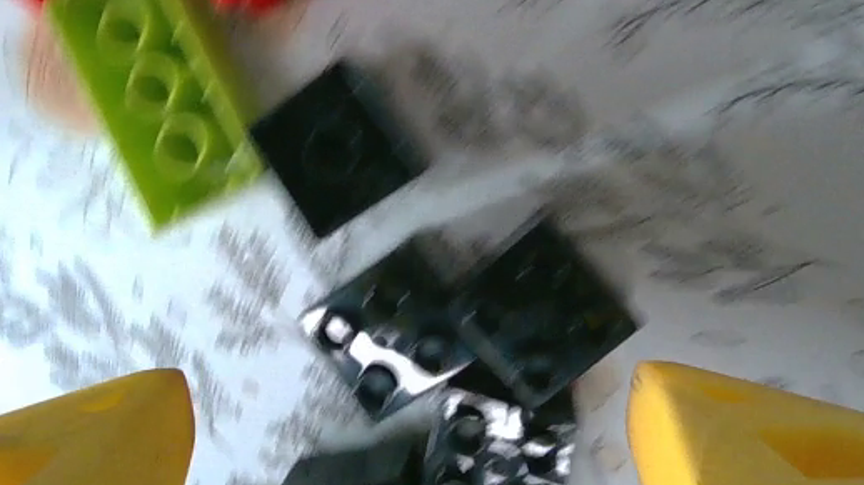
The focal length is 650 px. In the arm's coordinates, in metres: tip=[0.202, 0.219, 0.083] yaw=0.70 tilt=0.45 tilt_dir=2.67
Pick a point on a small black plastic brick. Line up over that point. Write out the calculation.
Small black plastic brick: at (336, 145)
Going straight down, the gripper lands at: (451, 299)
Offset right in the picture: about -0.025 m
Offset up in the picture: about 0.035 m
Picture right, in the arm's axes = (cos(yaw), sin(yaw)) = (cos(0.70), sin(0.70)) = (0.765, 0.644)
Picture up, in the arm's axes = (-sin(yaw), cos(yaw)) = (-0.644, 0.765)
Move = offset right * picture right + offset up * picture up = -0.025 * (0.765, 0.644) + 0.035 * (-0.644, 0.765) = (-0.042, 0.011) m
Goal = tip + move = (0.202, 0.219) + (-0.042, 0.011) = (0.160, 0.230) m
Length of the move = sqrt((-0.042)^2 + 0.011^2) = 0.043 m
Lined up before the move (within 0.02 m)? 0.043 >= 0.02, so no
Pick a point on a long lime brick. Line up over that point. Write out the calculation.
Long lime brick: at (160, 79)
Going straight down, the gripper lands at: (451, 299)
Offset right in the picture: about -0.071 m
Offset up in the picture: about 0.052 m
Picture right, in the arm's axes = (cos(yaw), sin(yaw)) = (cos(0.70), sin(0.70)) = (0.765, 0.644)
Picture up, in the arm's axes = (-sin(yaw), cos(yaw)) = (-0.644, 0.765)
Move = offset right * picture right + offset up * picture up = -0.071 * (0.765, 0.644) + 0.052 * (-0.644, 0.765) = (-0.088, -0.006) m
Goal = tip + move = (0.202, 0.219) + (-0.088, -0.006) = (0.114, 0.213) m
Length of the move = sqrt((-0.088)^2 + (-0.006)^2) = 0.088 m
Lined up before the move (within 0.02 m)? 0.088 >= 0.02, so no
